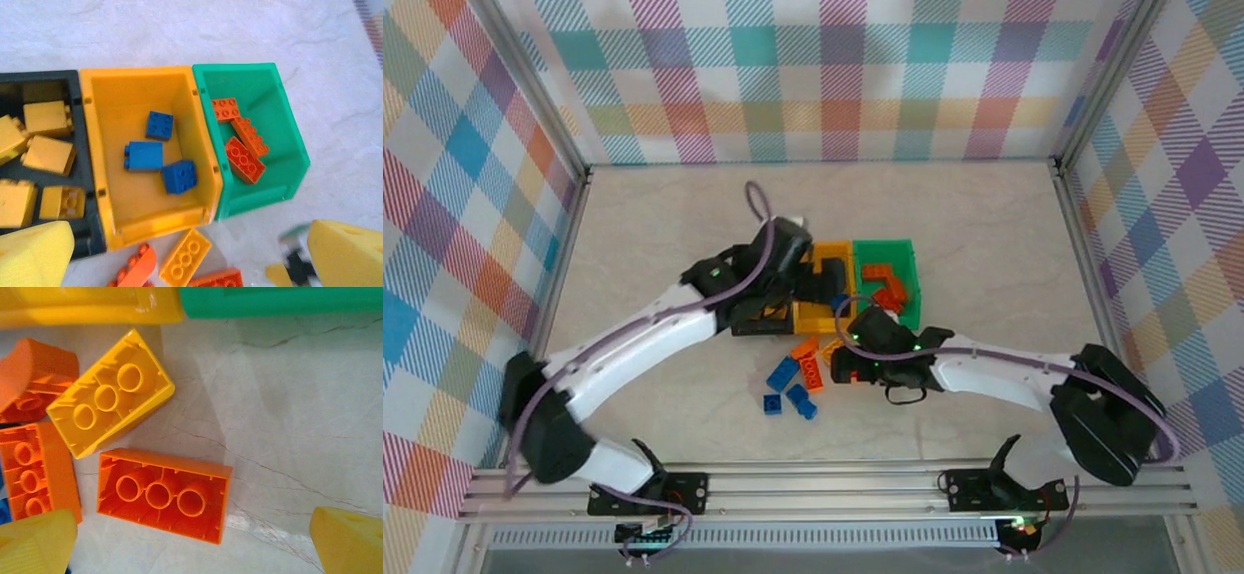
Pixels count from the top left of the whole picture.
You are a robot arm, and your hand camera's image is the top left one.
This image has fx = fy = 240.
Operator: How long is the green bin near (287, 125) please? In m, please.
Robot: 0.182 m
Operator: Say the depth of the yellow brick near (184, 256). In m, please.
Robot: 0.269 m
